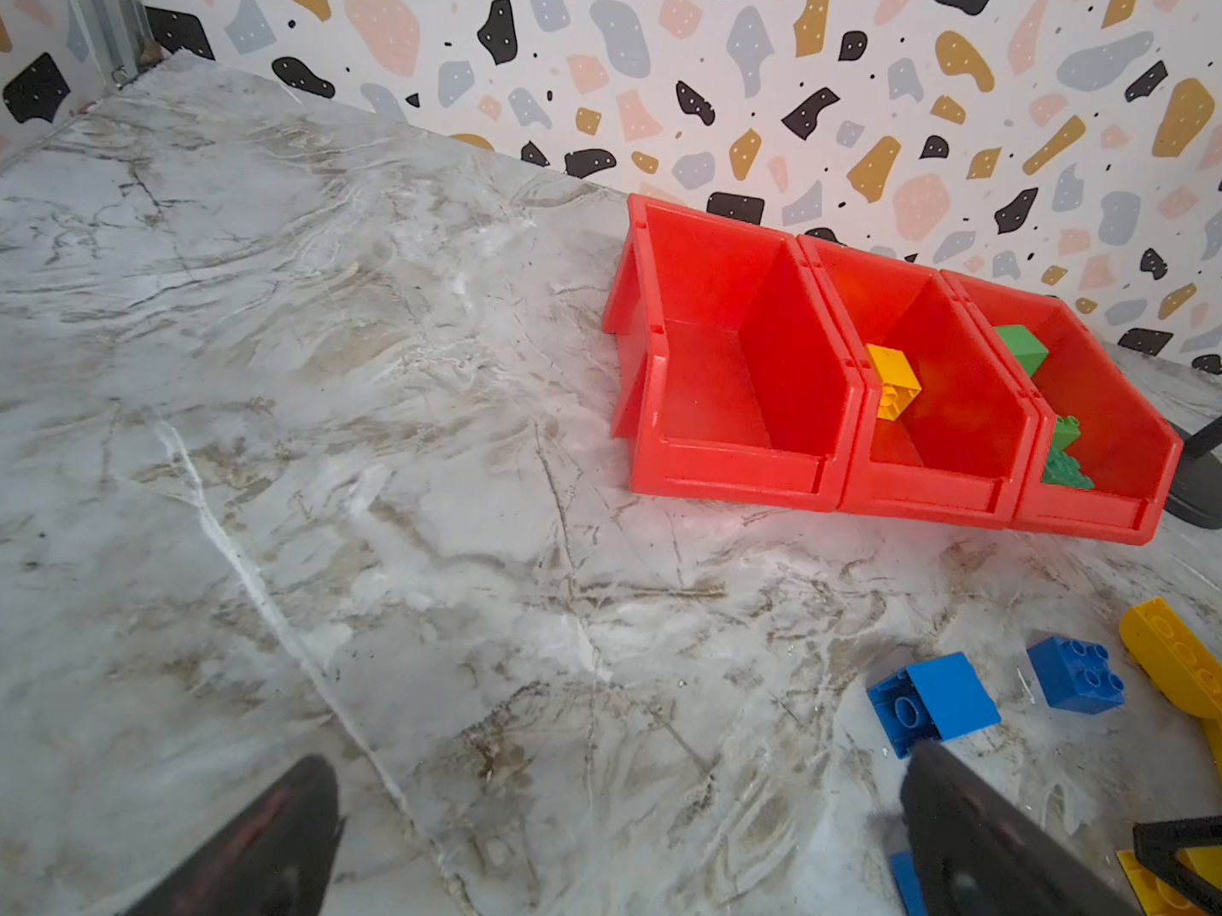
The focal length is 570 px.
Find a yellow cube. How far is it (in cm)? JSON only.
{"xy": [898, 393], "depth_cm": 40.7}
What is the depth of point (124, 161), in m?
0.368
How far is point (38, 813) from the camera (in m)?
0.182
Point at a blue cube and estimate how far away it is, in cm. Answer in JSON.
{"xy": [1081, 684], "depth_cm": 30.5}
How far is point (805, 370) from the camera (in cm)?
34.5
